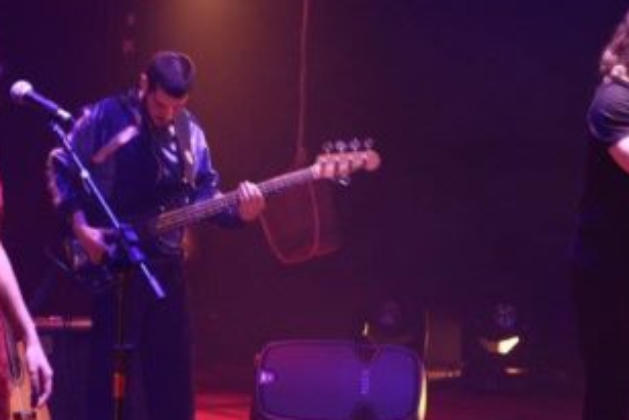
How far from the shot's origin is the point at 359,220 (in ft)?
39.9

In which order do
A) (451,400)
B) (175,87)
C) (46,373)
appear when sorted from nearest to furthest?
(46,373) → (175,87) → (451,400)

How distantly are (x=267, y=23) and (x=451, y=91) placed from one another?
145 centimetres

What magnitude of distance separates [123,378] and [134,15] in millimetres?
6436

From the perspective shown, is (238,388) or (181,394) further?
(238,388)

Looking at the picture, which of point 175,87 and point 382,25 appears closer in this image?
point 175,87

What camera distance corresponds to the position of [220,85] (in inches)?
460

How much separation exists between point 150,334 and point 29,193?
10.9 feet

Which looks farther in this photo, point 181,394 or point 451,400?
point 451,400

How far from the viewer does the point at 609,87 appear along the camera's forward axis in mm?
4880

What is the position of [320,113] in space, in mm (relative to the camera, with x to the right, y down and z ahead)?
(46, -721, 11952)

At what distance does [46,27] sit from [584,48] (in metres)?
3.83

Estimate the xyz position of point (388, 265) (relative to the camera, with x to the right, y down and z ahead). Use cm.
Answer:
(56, 42, 1216)

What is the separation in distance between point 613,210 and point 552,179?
22.4 ft

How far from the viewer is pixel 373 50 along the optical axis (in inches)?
465

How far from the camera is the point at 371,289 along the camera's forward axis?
39.7ft

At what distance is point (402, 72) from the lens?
11.8m

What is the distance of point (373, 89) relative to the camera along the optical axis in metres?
11.9

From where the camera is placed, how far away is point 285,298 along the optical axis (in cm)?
1266

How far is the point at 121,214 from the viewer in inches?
247

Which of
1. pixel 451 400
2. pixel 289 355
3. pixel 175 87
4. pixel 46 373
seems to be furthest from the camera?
pixel 451 400

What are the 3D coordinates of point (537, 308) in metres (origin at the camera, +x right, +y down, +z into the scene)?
(1.58, 0.70, 11.24)

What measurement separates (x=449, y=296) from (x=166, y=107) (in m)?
6.17
